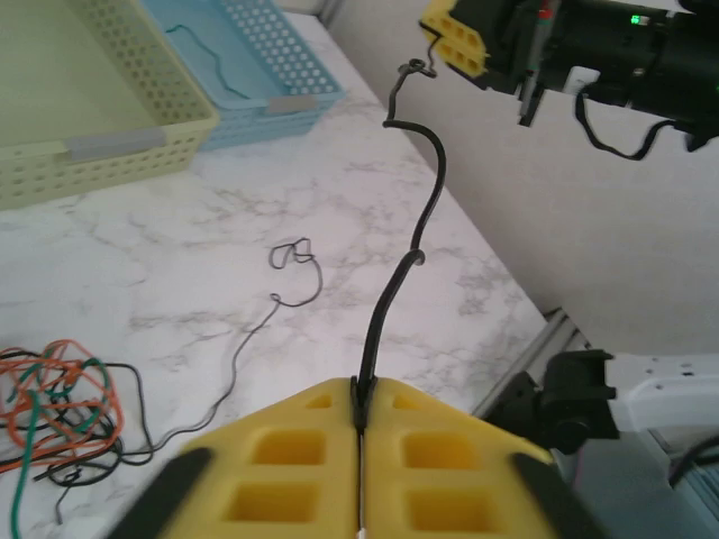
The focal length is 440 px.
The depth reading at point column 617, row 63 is 257 millimeters.
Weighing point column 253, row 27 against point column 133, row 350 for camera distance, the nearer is point column 133, row 350.
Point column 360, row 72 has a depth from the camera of 876 millimeters.
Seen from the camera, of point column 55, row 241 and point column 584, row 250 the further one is point column 584, row 250.
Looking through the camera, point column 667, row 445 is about 644 millimeters away.
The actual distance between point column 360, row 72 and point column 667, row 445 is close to 832 millimeters.
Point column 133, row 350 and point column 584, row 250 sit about 669 millimeters from each other.
